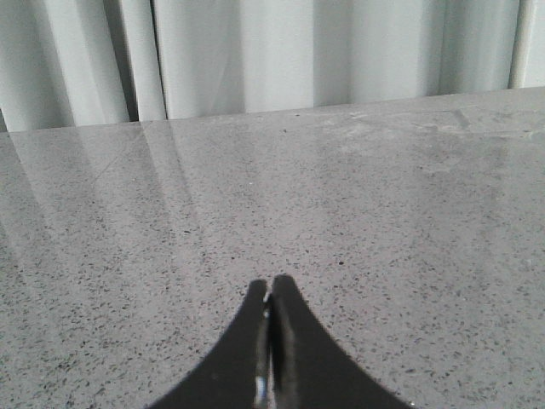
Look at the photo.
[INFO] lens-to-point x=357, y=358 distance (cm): 20.6
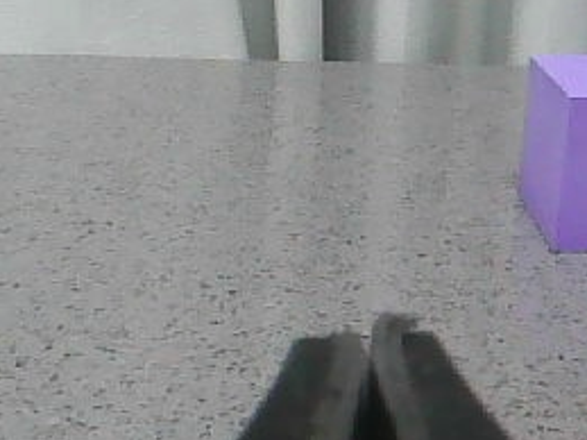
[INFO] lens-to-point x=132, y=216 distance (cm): 43.2
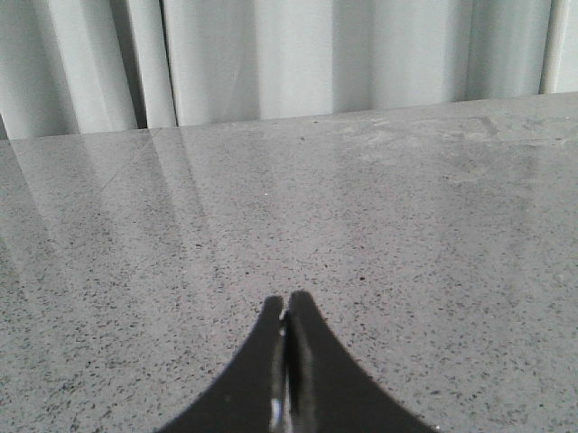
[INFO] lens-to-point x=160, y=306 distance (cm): 27.0
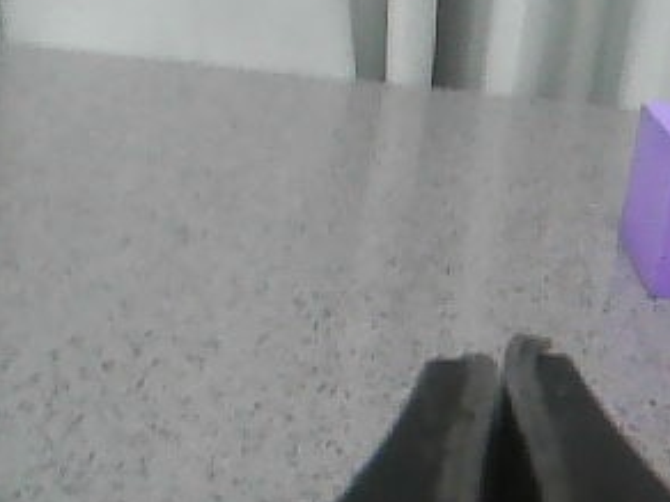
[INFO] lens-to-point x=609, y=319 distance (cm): 38.2
